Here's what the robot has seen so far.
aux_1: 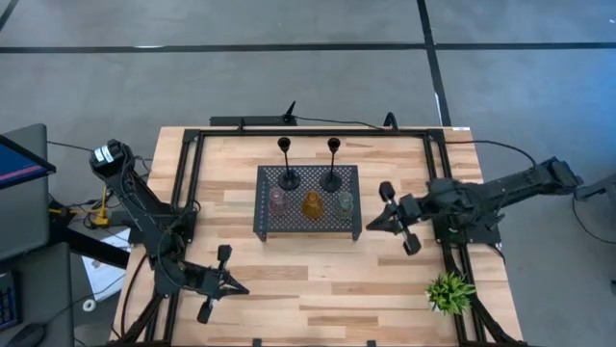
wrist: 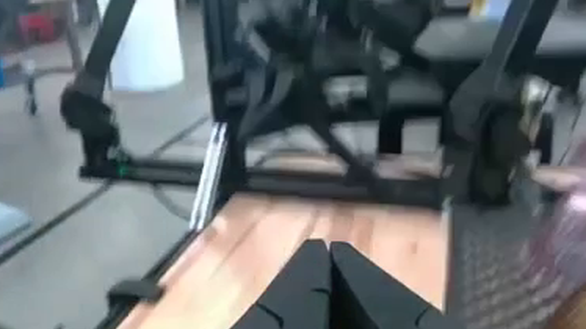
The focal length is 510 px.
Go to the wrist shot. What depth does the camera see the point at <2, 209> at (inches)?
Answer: 35.8in
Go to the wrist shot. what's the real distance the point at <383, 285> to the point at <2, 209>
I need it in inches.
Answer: 39.0in
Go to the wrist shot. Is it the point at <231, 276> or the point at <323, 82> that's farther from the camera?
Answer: The point at <231, 276>
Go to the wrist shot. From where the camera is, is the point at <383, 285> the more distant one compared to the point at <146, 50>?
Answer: Nope
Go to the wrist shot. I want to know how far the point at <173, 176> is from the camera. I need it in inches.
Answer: 32.0in
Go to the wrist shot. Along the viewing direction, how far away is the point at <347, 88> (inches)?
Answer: 19.0in
